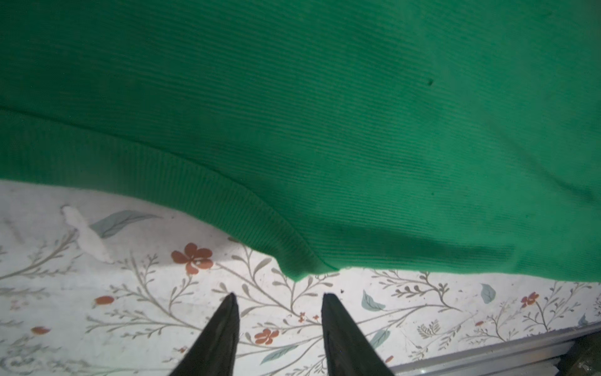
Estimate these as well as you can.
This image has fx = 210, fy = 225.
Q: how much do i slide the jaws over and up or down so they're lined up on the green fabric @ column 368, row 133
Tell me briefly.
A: 38 millimeters right and 66 millimeters up should do it.
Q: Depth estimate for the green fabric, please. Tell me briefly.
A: Roughly 91 millimeters.
